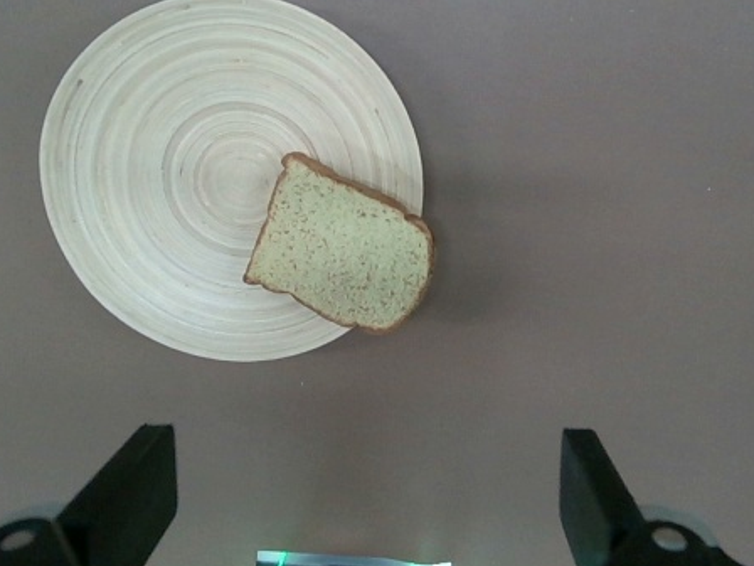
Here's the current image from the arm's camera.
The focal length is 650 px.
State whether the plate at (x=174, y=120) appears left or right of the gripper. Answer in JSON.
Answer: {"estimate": "left"}
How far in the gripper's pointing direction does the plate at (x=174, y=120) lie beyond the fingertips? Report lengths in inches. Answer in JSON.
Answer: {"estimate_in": 14.4}
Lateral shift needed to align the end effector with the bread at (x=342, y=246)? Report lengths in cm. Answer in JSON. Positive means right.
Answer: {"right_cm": -4.5}
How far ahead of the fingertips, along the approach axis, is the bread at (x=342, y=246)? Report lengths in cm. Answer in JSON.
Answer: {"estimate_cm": 35.0}
